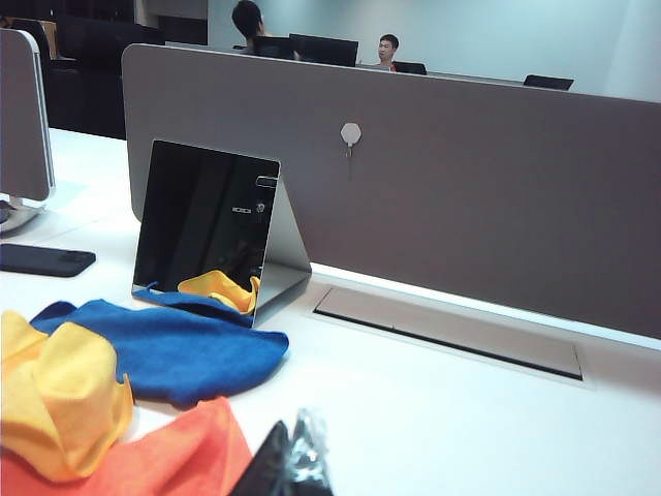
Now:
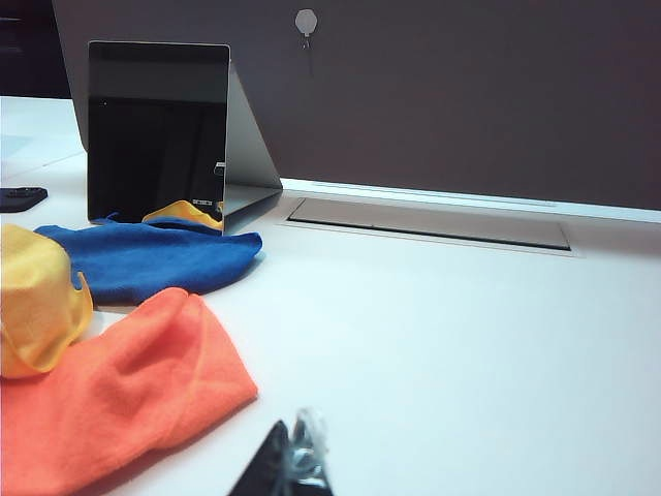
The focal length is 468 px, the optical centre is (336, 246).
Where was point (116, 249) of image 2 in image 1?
[155, 334]
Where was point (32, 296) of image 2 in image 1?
[85, 405]
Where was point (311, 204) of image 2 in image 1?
[336, 294]
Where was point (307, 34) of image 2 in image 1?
[350, 144]
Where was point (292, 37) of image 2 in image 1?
[336, 144]
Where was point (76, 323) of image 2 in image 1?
[117, 421]
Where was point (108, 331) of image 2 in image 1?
[146, 439]
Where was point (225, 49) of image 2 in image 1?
[276, 164]
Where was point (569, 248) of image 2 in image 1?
[581, 377]
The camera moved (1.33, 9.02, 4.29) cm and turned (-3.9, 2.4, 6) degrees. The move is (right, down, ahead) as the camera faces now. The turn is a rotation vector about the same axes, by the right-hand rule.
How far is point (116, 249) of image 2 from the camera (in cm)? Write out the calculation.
Same point in image 1: (155, 334)
Lens distortion: small
Without the rotation = (155, 334) rotated by (3.9, -2.4, -6) degrees = (143, 322)
Disparity in y = 322 - 249 = 73 px
Pixels from centre = 322 - 246 = 76 px
Depth = (focal length × move down - pixels from centre × move ahead) / disparity = (468 × 9.02 - 76 × 4.29) / 73 = (4221.36 - 326.04) / 73 = 3895.32 / 73 = 53.4 cm
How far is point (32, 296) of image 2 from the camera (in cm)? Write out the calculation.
Same point in image 1: (85, 405)
Lens distortion: small
Without the rotation = (85, 405) rotated by (3.9, -2.4, -6) degrees = (82, 400)
Disparity in y = 400 - 296 = 104 px
Pixels from centre = 400 - 246 = 154 px
Depth = (focal length × move down - pixels from centre × move ahead) / disparity = (468 × 9.02 - 154 × 4.29) / 104 = (4221.36 - 660.66) / 104 = 3560.7 / 104 = 34.2 cm
